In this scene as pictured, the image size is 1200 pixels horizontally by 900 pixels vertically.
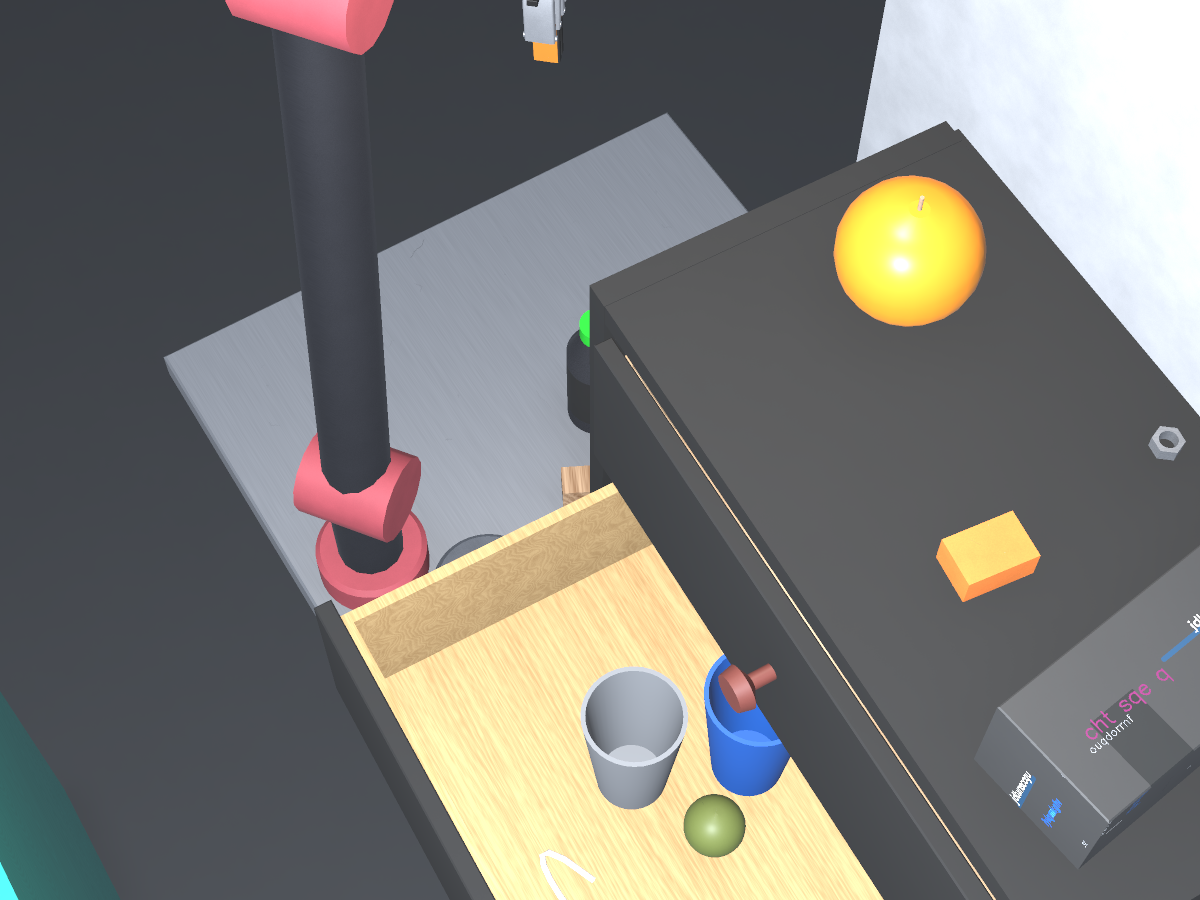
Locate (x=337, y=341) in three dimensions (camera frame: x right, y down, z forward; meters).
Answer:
(-0.170, -0.070, 1.274)

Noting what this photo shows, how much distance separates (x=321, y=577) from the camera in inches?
60.49

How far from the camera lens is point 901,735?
1.00 metres

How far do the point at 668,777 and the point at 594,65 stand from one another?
162.7 centimetres

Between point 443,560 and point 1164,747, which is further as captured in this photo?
point 443,560

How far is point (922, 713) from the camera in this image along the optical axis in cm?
100.3

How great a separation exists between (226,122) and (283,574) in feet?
2.29

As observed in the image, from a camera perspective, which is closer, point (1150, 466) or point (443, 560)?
point (1150, 466)

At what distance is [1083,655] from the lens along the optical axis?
94.5 centimetres

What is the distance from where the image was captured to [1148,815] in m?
0.98

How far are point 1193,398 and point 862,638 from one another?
2.680 ft

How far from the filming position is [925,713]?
3.290 feet

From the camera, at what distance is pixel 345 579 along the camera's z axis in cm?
151.3

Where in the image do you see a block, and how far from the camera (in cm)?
[987, 556], 102.5 cm

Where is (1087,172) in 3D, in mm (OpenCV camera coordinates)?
(424, -241, 1709)

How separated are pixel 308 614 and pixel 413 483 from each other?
0.88 meters

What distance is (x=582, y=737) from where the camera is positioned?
1.31 m

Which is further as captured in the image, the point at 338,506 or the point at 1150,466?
the point at 338,506
